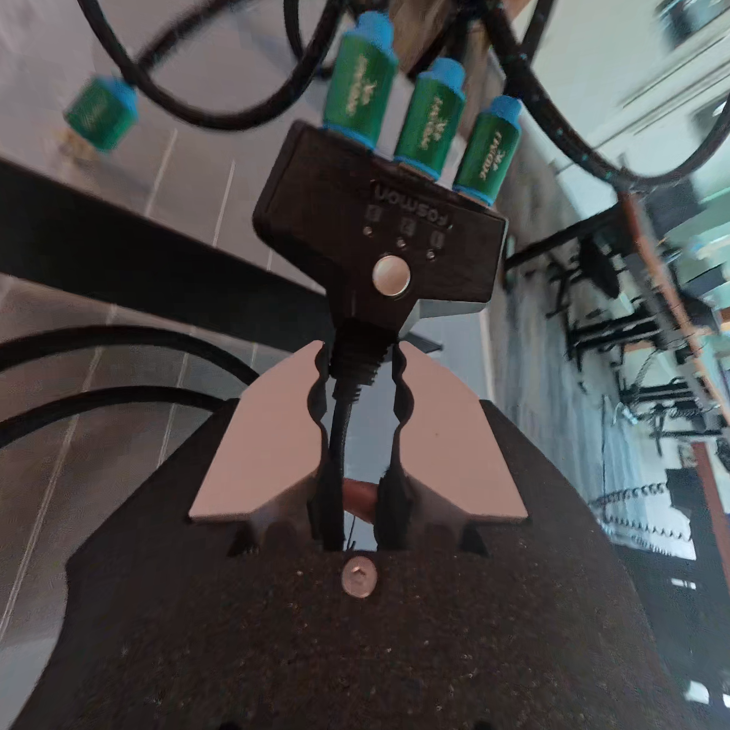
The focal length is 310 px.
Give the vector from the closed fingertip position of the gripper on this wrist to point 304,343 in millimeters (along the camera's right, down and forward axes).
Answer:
(-34, -5, 38)

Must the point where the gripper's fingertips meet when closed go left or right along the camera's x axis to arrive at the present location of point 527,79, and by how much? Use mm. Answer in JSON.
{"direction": "right", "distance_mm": 56}

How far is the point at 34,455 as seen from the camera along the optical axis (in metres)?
0.121

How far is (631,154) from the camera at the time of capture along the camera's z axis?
11.973 ft

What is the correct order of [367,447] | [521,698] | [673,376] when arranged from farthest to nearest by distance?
[673,376] > [367,447] > [521,698]

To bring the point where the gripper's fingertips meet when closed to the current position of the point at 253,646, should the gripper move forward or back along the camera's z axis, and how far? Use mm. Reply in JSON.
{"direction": "back", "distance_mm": 102}

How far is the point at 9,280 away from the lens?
128mm

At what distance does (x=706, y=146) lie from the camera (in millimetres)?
125

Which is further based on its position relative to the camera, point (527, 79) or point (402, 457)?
point (527, 79)

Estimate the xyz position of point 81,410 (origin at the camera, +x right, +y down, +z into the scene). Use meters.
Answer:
(-0.119, 0.019, 0.128)

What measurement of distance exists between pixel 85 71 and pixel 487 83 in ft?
13.778

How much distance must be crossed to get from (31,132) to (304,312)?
0.132 metres

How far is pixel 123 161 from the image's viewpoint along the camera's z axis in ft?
0.549

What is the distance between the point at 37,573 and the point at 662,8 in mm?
5031

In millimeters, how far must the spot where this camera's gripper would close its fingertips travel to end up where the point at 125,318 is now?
117

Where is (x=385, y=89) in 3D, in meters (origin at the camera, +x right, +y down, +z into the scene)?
(0.007, -0.094, 0.105)

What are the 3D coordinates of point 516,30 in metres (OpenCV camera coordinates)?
(1.455, -3.214, 2.941)

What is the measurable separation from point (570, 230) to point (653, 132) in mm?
3025

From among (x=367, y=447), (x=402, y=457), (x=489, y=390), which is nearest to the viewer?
(x=402, y=457)

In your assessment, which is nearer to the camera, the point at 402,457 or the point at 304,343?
the point at 402,457

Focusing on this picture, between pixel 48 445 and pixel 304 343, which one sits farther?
pixel 304 343

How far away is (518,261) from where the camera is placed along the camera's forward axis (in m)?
2.170

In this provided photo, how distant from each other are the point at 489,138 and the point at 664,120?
17.161 feet

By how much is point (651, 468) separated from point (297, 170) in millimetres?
4835

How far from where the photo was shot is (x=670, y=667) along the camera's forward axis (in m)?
1.050

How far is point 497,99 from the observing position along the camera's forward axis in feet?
0.382

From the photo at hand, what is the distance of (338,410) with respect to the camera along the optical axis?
0.129m
